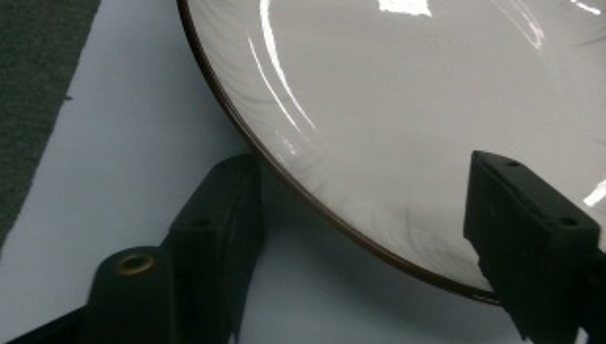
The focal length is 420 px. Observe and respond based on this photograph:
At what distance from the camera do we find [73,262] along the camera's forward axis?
3.96 inches

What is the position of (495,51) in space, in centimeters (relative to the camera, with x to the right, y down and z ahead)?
(7.3, -4.5, 15.5)

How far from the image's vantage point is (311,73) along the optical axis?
0.128 m

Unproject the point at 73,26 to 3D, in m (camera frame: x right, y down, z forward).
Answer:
(-0.471, -0.300, 0.877)

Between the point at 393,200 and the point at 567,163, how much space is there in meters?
0.068

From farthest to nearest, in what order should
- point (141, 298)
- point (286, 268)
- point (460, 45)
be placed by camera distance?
point (460, 45), point (286, 268), point (141, 298)

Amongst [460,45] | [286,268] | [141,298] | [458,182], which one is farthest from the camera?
[460,45]

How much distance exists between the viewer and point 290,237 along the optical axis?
0.111 meters

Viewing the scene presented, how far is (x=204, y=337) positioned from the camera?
6.8 centimetres

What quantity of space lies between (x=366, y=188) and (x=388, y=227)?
1.4 cm

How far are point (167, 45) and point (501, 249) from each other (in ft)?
0.353

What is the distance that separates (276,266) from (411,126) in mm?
62

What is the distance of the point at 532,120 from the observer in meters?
0.145

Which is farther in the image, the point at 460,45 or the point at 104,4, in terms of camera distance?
the point at 460,45

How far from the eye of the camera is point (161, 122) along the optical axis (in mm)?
119

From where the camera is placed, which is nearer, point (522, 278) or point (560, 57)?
point (522, 278)

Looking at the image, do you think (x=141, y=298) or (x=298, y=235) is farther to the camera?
(x=298, y=235)

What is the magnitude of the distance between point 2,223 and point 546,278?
2.735 ft

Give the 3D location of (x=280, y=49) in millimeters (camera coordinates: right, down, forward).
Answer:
(-7, -37, 127)

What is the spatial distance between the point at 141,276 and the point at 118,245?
0.048 m

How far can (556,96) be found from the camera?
6.00 inches

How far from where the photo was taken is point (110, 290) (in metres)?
0.059

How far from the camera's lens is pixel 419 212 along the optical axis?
122mm
